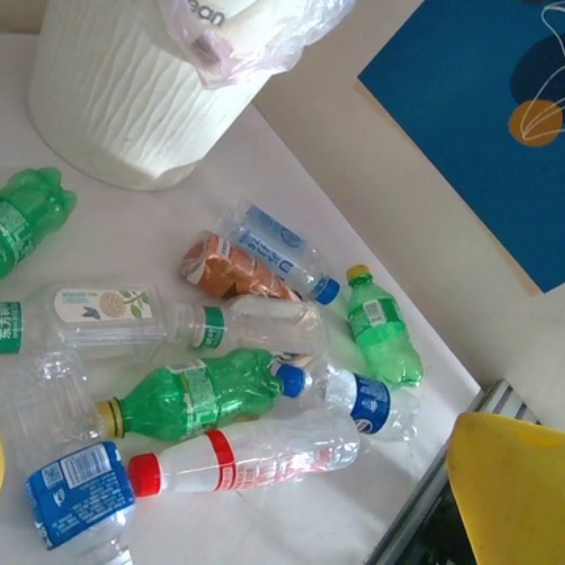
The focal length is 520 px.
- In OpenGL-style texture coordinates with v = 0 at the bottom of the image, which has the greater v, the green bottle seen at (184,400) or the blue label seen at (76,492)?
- the green bottle
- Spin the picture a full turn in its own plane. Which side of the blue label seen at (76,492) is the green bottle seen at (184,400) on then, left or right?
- right
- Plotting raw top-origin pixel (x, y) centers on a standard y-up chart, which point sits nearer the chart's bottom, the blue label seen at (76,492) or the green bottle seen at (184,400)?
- the green bottle
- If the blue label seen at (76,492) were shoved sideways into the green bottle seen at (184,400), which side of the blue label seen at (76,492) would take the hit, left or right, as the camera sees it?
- right
